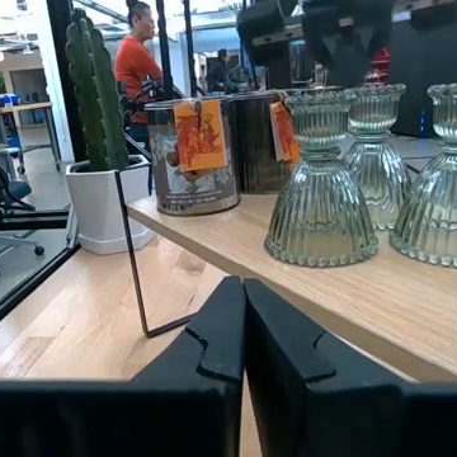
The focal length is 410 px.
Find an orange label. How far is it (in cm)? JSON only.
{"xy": [198, 116], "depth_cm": 31.3}
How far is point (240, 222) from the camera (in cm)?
31.8
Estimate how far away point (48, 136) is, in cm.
487.6
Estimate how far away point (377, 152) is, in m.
0.283
